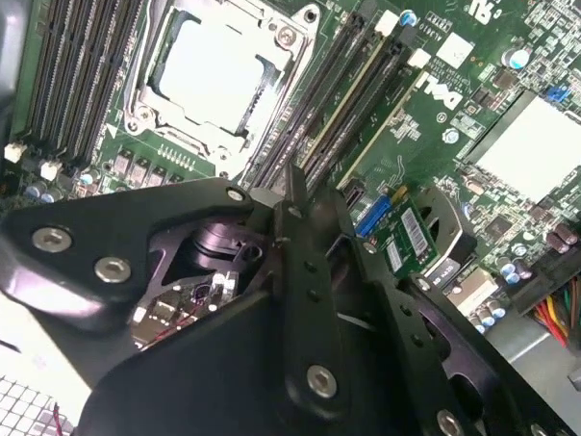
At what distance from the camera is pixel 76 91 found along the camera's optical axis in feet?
0.640

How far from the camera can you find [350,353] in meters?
0.085

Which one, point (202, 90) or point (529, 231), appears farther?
point (529, 231)

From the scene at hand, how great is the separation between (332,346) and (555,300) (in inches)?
8.09

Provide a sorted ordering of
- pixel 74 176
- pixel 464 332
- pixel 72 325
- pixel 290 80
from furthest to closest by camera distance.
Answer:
pixel 74 176, pixel 290 80, pixel 464 332, pixel 72 325

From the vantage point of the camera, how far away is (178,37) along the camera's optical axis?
0.577ft

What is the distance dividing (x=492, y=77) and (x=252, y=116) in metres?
0.119

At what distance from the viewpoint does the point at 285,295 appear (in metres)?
0.084

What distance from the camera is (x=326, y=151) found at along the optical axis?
206mm

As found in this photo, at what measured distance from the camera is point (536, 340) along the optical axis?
0.233 metres

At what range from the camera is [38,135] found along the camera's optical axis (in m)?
0.209

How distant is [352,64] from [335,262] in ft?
0.346

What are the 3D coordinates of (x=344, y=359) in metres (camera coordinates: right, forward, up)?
(0.010, 0.072, -0.027)

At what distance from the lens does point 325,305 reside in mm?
85

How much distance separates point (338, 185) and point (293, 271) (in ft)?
0.407

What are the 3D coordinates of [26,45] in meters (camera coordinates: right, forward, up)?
(-0.133, 0.187, 0.087)

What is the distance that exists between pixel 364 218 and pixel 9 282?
0.187m

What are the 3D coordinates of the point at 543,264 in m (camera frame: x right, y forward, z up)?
(0.152, 0.230, -0.028)

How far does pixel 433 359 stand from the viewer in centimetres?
8.4

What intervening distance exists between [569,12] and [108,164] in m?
0.243

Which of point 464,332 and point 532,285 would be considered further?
point 532,285

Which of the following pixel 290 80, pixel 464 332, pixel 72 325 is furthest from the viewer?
pixel 290 80

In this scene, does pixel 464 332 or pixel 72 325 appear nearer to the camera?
pixel 72 325
